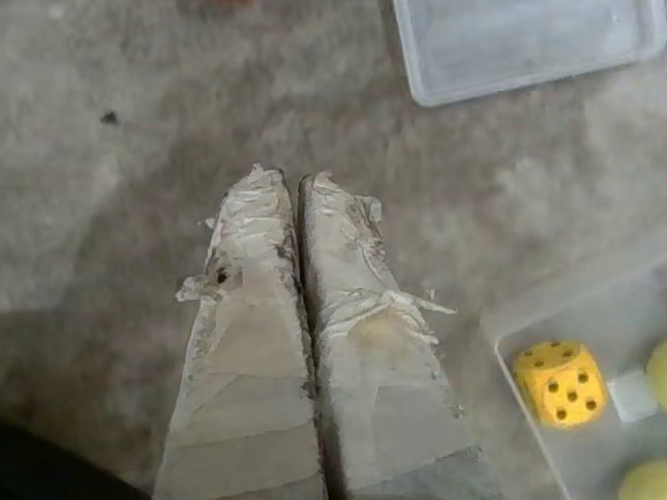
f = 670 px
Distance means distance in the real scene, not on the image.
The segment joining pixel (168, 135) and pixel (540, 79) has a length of 0.278 meters.
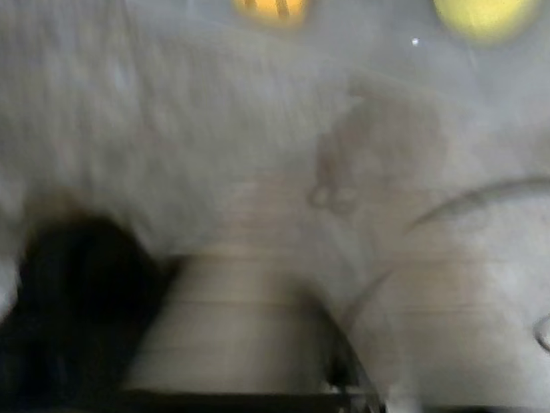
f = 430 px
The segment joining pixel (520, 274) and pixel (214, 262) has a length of 0.377 meters.
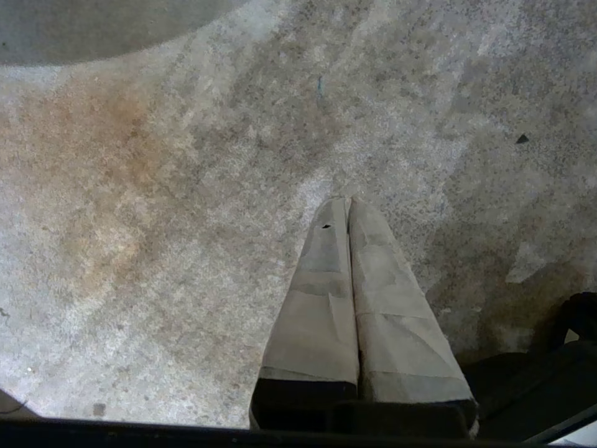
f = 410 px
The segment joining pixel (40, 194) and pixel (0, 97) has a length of 0.125 meters.
